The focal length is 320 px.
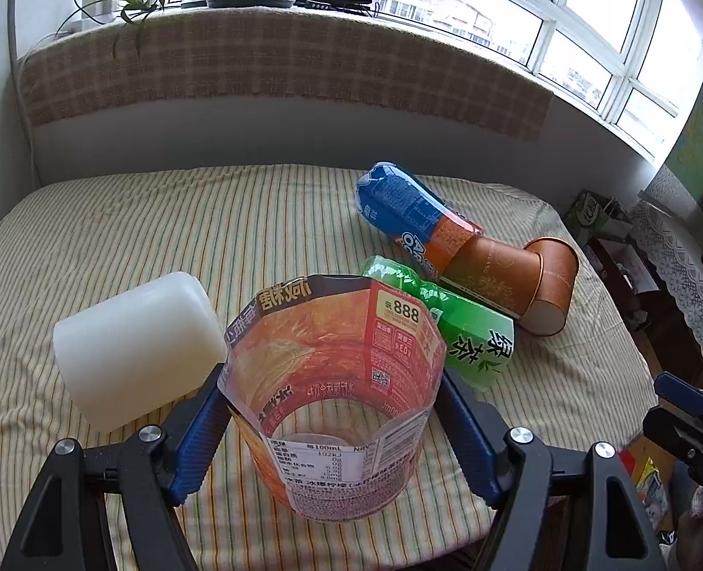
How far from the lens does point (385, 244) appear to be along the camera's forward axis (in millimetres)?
320

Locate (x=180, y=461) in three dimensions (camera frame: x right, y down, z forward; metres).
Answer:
(-0.043, 0.045, 0.063)

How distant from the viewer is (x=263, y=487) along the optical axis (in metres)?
0.16

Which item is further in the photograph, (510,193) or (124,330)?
(510,193)

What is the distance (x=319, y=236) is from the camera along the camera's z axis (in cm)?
30.7

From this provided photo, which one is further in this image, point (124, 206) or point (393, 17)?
point (393, 17)

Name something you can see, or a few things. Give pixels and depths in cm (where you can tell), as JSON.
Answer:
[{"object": "white translucent cup", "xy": [140, 348], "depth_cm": 13.3}, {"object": "red-orange cut-bottle cup", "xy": [337, 400]}]

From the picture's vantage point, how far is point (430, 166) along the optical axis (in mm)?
538

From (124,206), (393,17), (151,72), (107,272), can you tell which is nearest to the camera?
(107,272)

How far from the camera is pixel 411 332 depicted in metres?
0.13

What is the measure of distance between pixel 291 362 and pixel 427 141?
486mm

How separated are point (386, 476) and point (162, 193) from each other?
349 mm

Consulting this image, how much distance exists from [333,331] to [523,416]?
0.655 ft

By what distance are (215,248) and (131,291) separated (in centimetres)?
12.2

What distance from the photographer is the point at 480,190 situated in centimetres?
43.7

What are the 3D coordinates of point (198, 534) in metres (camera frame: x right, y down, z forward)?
(-0.087, 0.146, 0.127)

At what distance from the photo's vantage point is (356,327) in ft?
0.45

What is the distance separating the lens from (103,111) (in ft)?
1.02
